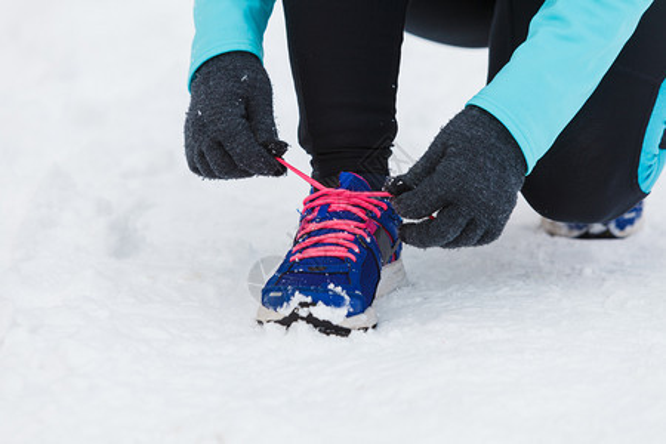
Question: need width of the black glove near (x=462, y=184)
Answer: 0.087m

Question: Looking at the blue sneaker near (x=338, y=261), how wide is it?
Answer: 0.098m

